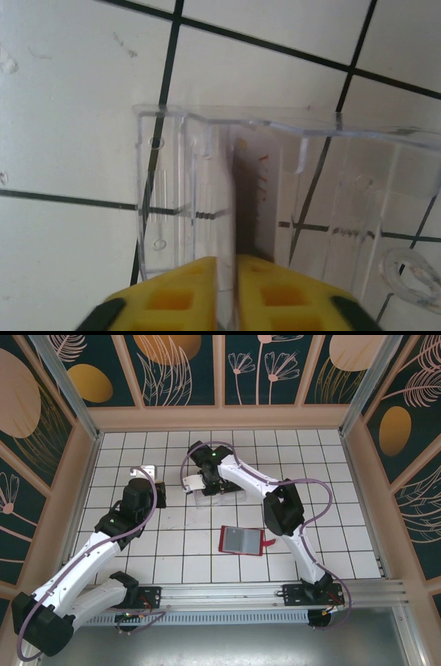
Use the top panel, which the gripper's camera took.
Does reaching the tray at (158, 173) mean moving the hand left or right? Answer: left
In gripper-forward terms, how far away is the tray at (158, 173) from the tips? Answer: 64 millimeters
